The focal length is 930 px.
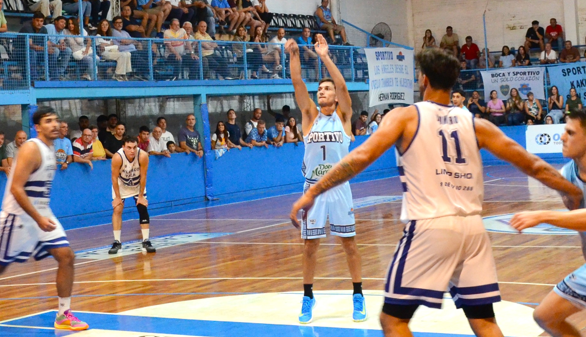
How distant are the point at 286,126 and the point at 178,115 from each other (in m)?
3.09

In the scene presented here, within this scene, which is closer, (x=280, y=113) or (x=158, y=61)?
(x=158, y=61)

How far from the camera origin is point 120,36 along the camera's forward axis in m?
20.5

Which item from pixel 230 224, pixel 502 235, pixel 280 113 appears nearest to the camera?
pixel 502 235

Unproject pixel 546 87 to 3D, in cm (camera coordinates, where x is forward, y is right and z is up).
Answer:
(2822, 771, 246)

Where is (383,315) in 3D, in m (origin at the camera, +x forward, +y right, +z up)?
(4.82, 0.47, -0.76)

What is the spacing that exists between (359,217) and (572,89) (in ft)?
44.6

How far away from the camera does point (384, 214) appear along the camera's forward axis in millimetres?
16319

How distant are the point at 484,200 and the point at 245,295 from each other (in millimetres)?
9241

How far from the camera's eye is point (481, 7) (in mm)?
34010

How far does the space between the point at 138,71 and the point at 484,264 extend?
16402mm

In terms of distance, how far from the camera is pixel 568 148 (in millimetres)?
4941

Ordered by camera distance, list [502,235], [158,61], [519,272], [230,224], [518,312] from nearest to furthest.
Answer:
[518,312] → [519,272] → [502,235] → [230,224] → [158,61]

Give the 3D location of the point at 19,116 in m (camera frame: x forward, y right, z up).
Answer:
(20.70, -6.07, 1.16)

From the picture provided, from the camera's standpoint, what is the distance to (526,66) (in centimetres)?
2865

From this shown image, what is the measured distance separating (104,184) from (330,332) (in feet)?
39.8

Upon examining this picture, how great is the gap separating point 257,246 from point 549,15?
74.3ft

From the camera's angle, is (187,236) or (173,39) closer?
(187,236)

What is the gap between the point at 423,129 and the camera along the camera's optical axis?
4.73m

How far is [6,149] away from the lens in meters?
17.6

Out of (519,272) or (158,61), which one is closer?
(519,272)

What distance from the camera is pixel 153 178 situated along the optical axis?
19729 millimetres

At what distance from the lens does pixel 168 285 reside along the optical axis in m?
10.3
